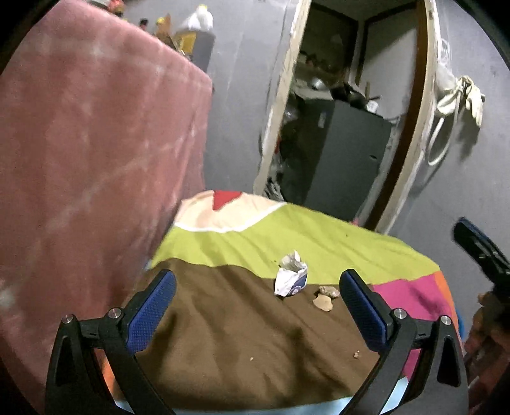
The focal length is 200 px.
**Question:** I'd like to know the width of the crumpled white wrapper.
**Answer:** approx. 3.2 centimeters

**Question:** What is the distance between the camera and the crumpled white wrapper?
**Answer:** approx. 19.1 centimeters

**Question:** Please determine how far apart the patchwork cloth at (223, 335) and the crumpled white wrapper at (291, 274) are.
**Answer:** approx. 9.2 centimeters

